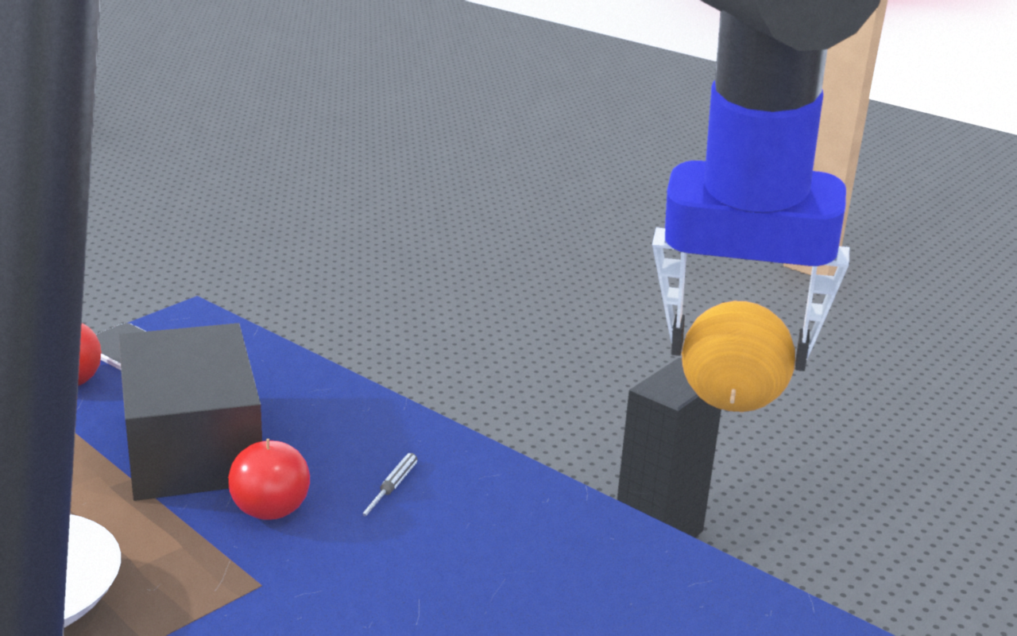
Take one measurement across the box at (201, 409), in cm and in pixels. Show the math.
True span ≈ 12.1 cm
Endpoints: (124, 417), (260, 404)
Apparent span = √((260 − 124)² + (417 − 404)²) = 137 px
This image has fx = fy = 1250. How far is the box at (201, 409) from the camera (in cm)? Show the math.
Depth = focal length × true span / apparent span = 1250 × 12.1 / 137 = 110.4 cm
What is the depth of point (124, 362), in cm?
122.3
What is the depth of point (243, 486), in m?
1.126
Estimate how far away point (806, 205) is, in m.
0.682
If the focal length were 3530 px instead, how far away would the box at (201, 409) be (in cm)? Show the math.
Depth = focal length × true span / apparent span = 3530 × 12.1 / 137 = 311.8 cm
